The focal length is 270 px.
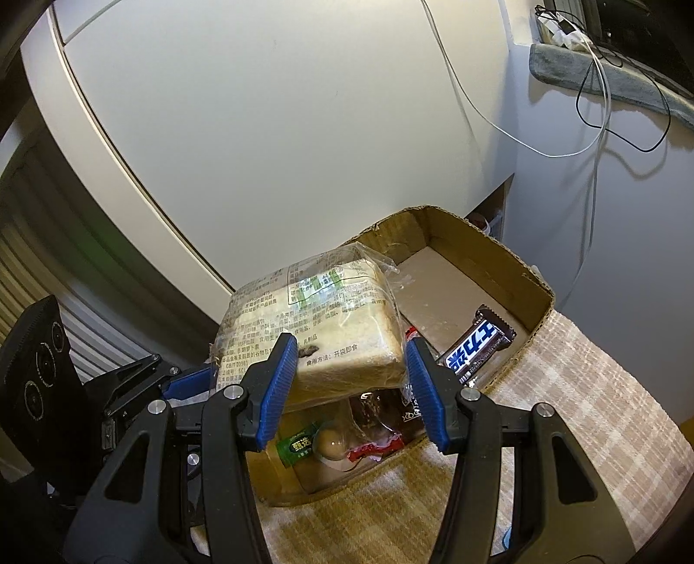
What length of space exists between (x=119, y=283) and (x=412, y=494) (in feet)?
1.53

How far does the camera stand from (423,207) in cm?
25.7

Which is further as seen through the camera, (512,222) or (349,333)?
(512,222)

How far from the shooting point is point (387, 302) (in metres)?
0.13

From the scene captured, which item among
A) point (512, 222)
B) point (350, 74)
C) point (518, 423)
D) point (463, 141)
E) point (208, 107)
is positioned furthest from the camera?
point (512, 222)

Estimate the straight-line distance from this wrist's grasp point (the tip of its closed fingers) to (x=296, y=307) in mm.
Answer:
34

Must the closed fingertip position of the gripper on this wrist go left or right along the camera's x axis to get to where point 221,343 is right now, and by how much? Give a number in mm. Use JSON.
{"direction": "left", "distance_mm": 79}

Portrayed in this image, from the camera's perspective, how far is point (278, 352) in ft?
0.33

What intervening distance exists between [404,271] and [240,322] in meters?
0.18

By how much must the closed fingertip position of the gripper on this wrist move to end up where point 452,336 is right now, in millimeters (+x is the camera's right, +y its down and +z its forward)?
(91, 20, 92)

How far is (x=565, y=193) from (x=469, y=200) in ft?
0.84

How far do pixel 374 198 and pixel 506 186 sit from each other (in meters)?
0.45

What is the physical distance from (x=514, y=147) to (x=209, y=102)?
23.48 inches

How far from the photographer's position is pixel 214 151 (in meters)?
0.20

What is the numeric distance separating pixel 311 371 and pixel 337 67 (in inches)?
10.89

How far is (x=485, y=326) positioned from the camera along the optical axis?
19.4 centimetres

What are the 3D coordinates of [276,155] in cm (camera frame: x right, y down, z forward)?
(-7.1, -11.7, 24.1)

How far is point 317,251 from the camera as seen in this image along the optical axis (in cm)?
33.5

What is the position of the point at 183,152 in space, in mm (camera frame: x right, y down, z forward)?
(-146, -107, 186)

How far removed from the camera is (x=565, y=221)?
1.547 ft

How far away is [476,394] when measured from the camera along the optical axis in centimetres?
7.1

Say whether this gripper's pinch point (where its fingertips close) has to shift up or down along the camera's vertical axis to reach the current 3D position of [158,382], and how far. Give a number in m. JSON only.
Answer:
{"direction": "down", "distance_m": 0.035}

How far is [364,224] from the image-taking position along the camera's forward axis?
1.170ft

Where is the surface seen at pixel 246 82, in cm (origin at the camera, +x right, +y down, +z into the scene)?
(-9.2, -17.2, 18.2)

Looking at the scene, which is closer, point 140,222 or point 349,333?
point 349,333

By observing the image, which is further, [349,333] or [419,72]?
[419,72]

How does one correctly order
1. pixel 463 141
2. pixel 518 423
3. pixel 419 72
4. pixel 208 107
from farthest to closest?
pixel 463 141
pixel 419 72
pixel 208 107
pixel 518 423
